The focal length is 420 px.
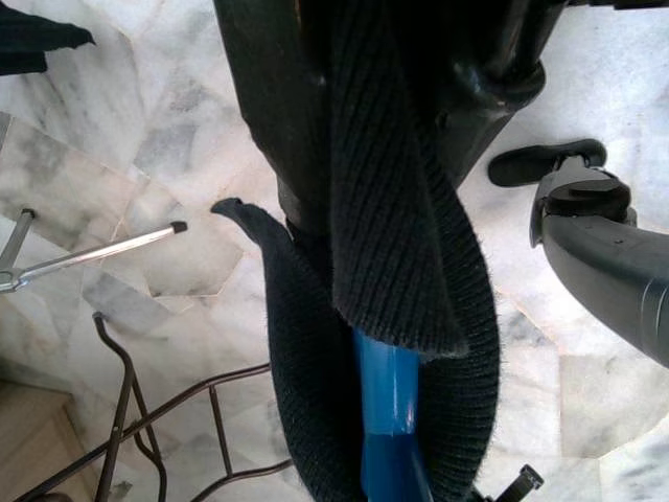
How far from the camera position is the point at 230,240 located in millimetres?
948

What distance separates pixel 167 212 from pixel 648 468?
1.291 meters

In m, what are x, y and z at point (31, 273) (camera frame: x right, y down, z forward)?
(-0.579, 0.027, 0.781)

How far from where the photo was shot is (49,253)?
1084mm

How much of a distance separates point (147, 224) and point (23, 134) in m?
0.344

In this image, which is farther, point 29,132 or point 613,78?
point 29,132

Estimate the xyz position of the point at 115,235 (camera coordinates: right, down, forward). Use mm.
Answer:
(-540, -58, 1010)

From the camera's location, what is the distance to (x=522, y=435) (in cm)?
102.5

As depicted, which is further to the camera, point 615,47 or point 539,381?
point 539,381

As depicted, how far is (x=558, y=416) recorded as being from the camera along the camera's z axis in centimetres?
97.6

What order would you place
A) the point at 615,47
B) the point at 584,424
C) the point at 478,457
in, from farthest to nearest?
the point at 584,424, the point at 615,47, the point at 478,457

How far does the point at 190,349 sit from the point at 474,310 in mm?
1159

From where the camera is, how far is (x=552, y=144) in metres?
0.713

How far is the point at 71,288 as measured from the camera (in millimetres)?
1120

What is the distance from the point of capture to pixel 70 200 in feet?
3.258

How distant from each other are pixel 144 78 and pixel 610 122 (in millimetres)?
861

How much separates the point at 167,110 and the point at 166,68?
0.079m

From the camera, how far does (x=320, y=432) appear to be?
3.43 inches

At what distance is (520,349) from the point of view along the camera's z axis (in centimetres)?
91.5

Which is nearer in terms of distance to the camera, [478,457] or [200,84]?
[478,457]

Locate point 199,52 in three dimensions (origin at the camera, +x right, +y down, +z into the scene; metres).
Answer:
(-0.260, -0.392, 0.780)

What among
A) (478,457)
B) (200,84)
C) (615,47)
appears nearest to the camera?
(478,457)
